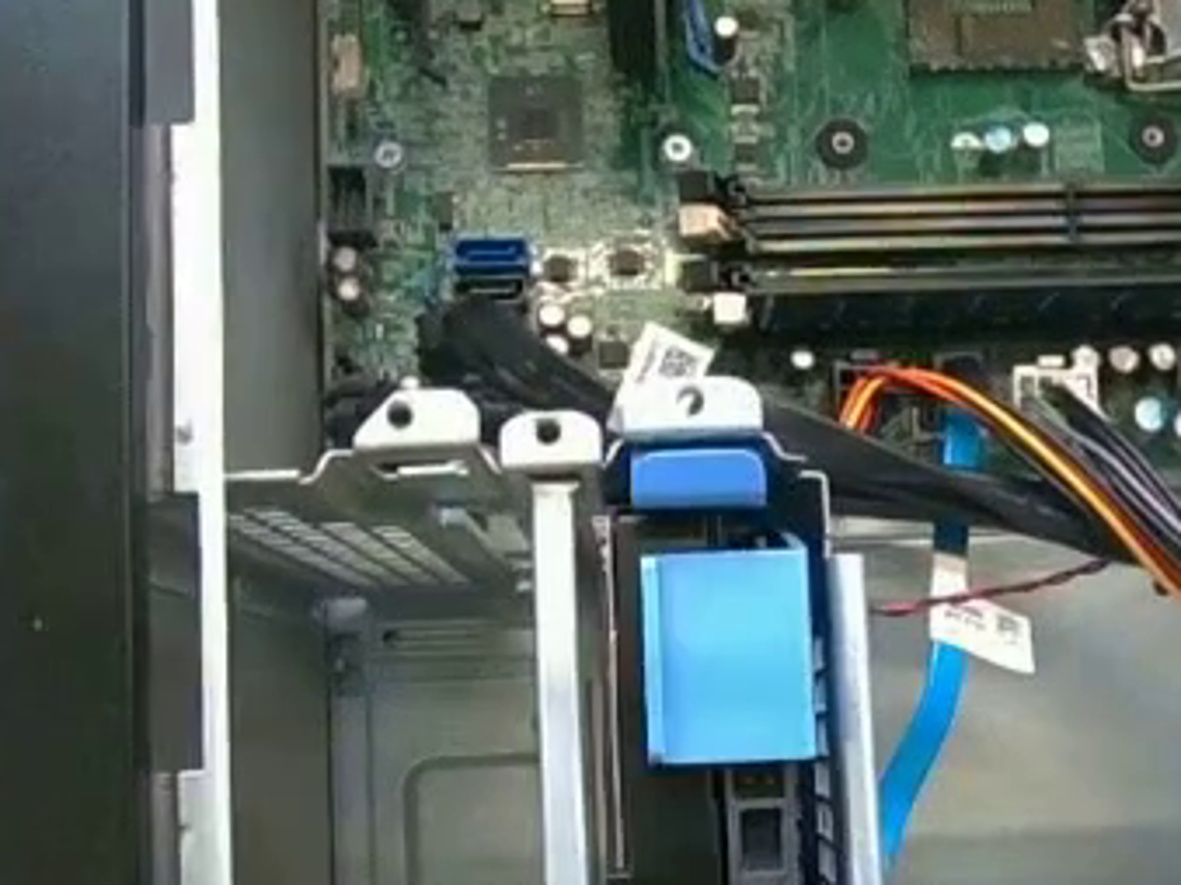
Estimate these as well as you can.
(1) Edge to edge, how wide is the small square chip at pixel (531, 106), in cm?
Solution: ~2.1 cm.
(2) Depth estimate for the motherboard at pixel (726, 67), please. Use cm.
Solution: ~32.5 cm.
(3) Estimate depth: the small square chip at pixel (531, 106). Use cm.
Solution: ~32.0 cm.
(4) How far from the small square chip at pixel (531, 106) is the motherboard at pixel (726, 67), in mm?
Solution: ~47 mm.
